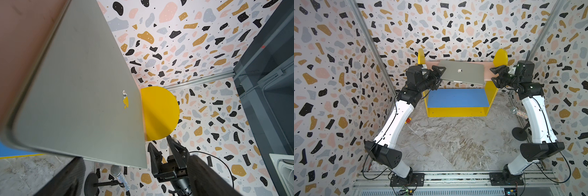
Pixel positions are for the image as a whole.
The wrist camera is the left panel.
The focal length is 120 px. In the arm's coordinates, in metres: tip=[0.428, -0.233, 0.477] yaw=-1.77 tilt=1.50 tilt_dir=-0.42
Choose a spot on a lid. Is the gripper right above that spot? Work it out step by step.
Lid: pixel (79, 94)
Where the gripper would land: (91, 168)
Gap right in the picture ≈ -0.045 m
Gap up in the picture ≈ 0.042 m
Picture right, in the arm's axes = (cos(yaw), sin(yaw)) = (cos(-1.77), sin(-1.77)) = (-0.198, -0.980)
Picture up, in the arm's axes = (-sin(yaw), cos(yaw)) = (0.980, -0.198)
Move = gap right * picture right + gap up * picture up = -0.045 * (-0.198, -0.980) + 0.042 * (0.980, -0.198) = (0.050, 0.036) m
Target = tip + move = (0.428, -0.233) + (0.050, 0.036) = (0.478, -0.197) m
Distance to move = sqrt(0.050^2 + 0.036^2) = 0.062 m
Lined up (within 0.02 m)? 0.062 >= 0.02, so no
